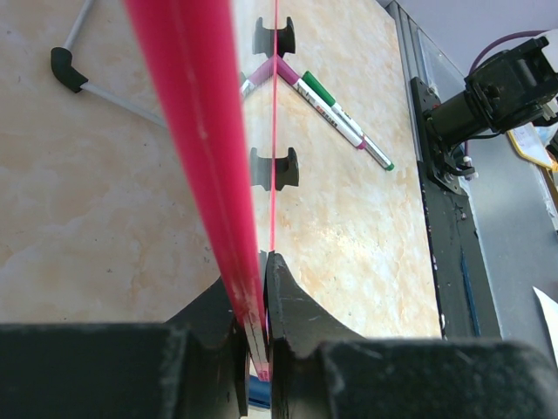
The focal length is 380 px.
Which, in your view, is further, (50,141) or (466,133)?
(466,133)

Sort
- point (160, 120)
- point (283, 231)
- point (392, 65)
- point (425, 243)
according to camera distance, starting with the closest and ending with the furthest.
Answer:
point (160, 120) → point (283, 231) → point (425, 243) → point (392, 65)

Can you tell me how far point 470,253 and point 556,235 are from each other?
51.0 centimetres

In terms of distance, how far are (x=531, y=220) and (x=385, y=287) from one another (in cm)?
57.6

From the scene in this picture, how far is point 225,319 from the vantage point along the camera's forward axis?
0.264 feet

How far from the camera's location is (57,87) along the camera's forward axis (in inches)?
7.84

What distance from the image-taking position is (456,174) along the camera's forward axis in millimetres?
538

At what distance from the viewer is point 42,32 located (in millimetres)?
205

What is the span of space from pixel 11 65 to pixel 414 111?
49.7 centimetres

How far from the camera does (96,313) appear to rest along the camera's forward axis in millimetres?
172

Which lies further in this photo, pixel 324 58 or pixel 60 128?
pixel 324 58

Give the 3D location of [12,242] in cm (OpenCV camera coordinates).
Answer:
(-11.8, 1.4, 15.9)

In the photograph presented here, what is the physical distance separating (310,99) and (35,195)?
0.861 feet

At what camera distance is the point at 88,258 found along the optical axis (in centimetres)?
17.8

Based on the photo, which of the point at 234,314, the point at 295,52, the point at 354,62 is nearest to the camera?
the point at 234,314

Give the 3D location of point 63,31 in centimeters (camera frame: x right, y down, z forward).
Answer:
(-12.8, -10.5, 21.4)

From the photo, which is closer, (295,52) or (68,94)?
(68,94)

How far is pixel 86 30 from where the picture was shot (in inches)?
8.84

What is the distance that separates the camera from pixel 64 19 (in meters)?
0.22

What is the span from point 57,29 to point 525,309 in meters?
0.63

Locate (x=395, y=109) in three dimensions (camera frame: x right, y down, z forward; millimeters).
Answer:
(154, -133, 511)

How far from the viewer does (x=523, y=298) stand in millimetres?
561

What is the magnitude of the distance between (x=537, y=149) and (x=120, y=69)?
1070mm
